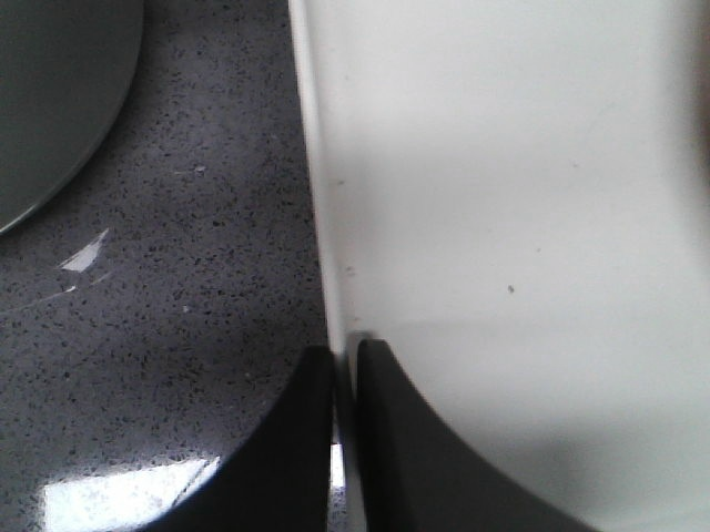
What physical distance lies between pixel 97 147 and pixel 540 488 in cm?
23.6

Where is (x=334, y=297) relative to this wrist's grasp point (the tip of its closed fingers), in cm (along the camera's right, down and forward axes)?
(-0.3, -1.6, 2.4)

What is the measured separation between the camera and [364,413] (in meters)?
0.097

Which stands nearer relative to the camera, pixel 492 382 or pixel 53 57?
pixel 492 382

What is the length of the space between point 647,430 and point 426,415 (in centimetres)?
8.5

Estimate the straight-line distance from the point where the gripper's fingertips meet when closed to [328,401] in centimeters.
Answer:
3.0

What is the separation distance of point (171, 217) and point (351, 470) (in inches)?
6.91

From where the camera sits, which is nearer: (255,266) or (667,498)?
(667,498)

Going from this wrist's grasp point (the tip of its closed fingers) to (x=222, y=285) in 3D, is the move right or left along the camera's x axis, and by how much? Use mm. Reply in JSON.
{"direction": "left", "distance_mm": 59}

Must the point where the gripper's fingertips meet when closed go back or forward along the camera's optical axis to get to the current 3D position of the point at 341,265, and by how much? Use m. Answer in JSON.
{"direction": "forward", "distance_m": 0.022}

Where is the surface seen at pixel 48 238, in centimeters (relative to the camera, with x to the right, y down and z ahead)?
(-13.7, -0.2, 25.3)

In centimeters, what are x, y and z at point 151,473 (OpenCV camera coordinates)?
(-8.3, 9.9, 23.5)

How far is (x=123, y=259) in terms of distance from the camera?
25.4 cm

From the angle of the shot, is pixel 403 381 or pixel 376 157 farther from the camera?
pixel 376 157

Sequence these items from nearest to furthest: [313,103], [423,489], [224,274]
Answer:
[423,489] → [313,103] → [224,274]

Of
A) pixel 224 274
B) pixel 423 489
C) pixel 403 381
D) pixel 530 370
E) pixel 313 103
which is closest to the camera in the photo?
pixel 423 489

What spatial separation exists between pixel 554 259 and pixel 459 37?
6.4 cm

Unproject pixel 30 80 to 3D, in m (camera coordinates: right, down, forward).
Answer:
(-0.151, -0.078, 0.264)

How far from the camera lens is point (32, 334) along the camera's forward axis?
0.790ft

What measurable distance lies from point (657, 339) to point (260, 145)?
19.5cm

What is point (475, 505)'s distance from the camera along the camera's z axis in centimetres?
6.3

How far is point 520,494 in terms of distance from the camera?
0.067 metres

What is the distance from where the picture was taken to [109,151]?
0.265 m

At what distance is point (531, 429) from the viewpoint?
0.451ft

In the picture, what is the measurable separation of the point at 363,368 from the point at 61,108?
8.76 inches

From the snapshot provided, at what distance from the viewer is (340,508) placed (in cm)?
23.5

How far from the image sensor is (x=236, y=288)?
25.8 cm
